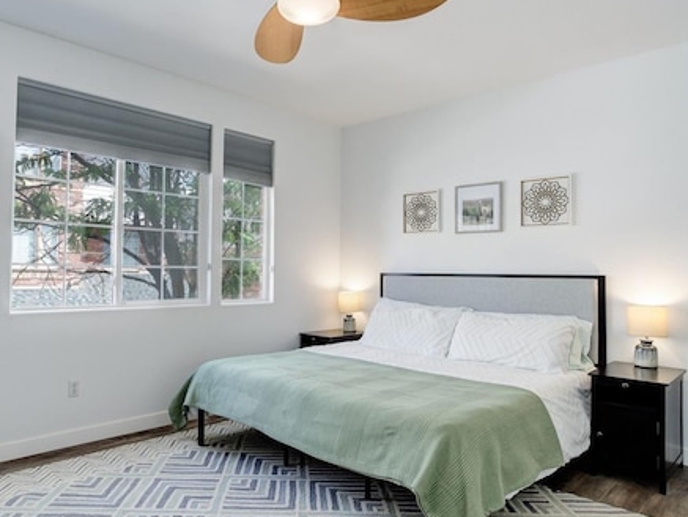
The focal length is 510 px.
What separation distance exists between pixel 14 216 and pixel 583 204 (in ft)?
13.1

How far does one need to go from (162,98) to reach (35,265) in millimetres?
1583

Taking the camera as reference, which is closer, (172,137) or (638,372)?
(638,372)

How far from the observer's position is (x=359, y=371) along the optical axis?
3273 millimetres

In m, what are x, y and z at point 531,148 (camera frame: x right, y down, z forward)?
(1.47, -0.87, 4.18)

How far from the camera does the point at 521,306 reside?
161 inches

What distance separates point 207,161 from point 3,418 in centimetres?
239

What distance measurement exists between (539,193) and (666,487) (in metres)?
2.13

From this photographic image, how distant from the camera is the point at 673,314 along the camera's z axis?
354 centimetres

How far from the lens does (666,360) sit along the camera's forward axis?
3555 mm

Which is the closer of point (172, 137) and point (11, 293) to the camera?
point (11, 293)

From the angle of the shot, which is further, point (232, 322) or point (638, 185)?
point (232, 322)

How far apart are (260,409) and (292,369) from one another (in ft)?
1.18

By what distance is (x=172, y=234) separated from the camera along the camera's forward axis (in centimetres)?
405

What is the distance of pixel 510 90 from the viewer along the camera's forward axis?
428cm

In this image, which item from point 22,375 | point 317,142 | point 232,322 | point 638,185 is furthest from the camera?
point 317,142

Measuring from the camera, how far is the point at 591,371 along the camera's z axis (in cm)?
348

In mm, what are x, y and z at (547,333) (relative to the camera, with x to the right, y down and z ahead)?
(1344, 499, 3528)

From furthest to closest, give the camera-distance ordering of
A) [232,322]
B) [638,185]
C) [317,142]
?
[317,142] → [232,322] → [638,185]

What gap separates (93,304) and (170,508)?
66.9 inches

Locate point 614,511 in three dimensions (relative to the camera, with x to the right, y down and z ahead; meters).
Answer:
(1.38, 1.30, 2.75)

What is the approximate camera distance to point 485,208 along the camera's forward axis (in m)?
4.39

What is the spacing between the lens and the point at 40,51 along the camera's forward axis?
3.23 meters
